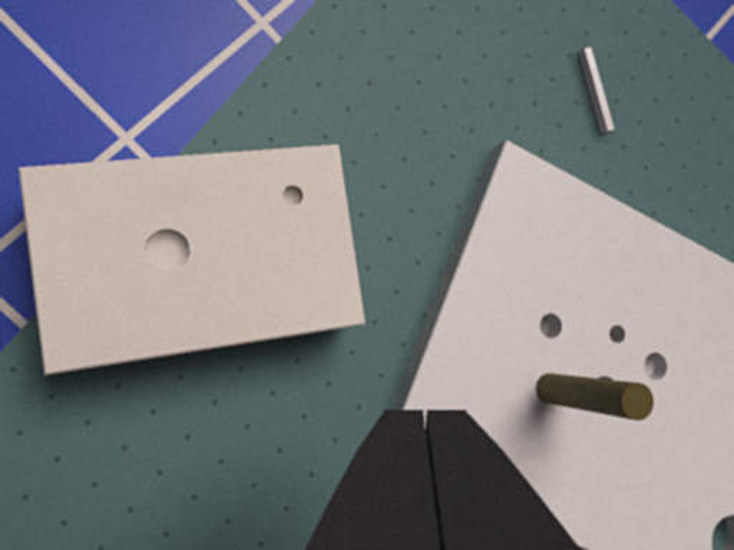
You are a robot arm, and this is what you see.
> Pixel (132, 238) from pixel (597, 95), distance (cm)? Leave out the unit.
16.4
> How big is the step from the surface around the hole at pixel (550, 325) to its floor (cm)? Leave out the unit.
0.7
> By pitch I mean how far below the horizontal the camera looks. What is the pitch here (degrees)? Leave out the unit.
73
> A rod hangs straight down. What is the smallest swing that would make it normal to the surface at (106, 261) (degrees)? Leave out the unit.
0
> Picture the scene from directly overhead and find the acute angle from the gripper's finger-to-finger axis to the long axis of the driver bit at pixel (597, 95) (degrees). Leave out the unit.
74
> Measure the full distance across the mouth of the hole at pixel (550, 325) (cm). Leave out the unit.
0.8
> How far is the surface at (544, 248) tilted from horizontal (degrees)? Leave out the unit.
0
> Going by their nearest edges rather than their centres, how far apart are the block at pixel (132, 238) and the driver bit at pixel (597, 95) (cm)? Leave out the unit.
10.2
